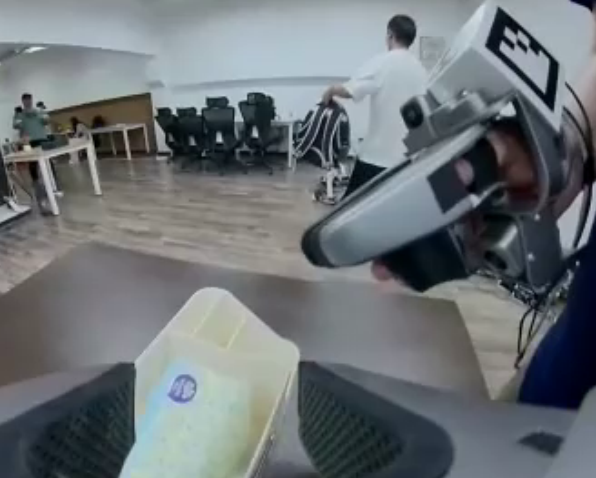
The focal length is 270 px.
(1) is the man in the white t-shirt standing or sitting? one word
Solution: standing
(2) From where this photo was taken, how far away is the container at (255, 342) in mm?
Solution: Around 274 mm
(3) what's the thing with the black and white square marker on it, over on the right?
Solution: it's a hand-held gripper device with someone's hand in it.
(4) please estimate depth for the packet at (177, 444)
[mm]
Solution: Around 136 mm
(5) Give the 3D distance separating the container at (255, 342) and the packet at (177, 444). [mm]
Solution: Around 142 mm
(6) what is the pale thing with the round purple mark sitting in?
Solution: a cream-coloured container
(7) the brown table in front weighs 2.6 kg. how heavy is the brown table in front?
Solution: 2.6 kg
(8) How far from the point at (218, 162) is the point at (29, 193) in mm?
Solution: Around 3014 mm
